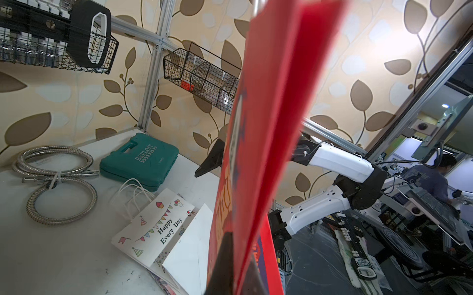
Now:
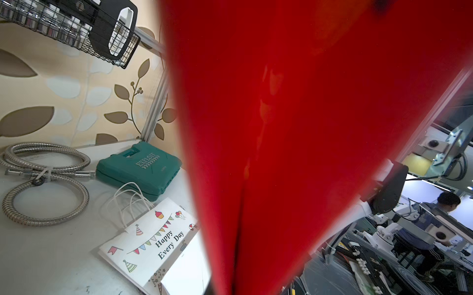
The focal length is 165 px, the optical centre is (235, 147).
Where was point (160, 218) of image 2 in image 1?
[161, 208]
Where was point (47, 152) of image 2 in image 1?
[54, 154]
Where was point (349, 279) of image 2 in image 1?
[332, 245]
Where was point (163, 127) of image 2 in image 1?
[158, 113]
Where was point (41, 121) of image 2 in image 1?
[42, 127]
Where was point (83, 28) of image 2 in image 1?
[59, 45]
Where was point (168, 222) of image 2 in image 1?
[168, 210]
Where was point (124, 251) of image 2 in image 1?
[132, 240]
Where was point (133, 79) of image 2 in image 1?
[122, 70]
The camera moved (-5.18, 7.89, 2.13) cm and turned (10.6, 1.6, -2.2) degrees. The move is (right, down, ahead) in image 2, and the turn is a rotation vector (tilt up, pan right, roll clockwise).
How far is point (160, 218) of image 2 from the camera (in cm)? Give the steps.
In image 1: (161, 208)
Lens distortion: small
Without the rotation = (161, 208) rotated by (-10.6, -1.6, 2.2) degrees = (145, 243)
Disparity in y = 243 - 218 = 25 px
Pixels from centre = 243 - 147 = 96 px
Depth = (focal length × move down - pixels from centre × move ahead) / disparity = (165 × 7.89 - 96 × 2.13) / 25 = (1301.85 - 204.48) / 25 = 1097.37 / 25 = 43.9 cm
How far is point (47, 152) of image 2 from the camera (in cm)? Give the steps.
In image 1: (54, 154)
Lens distortion: small
Without the rotation = (54, 154) rotated by (-10.6, -1.6, 2.2) degrees = (39, 178)
Disparity in y = 178 - 152 = 26 px
Pixels from centre = 178 - 147 = 31 px
Depth = (focal length × move down - pixels from centre × move ahead) / disparity = (165 × 7.89 - 31 × 2.13) / 26 = (1301.85 - 66.03) / 26 = 1235.82 / 26 = 47.5 cm
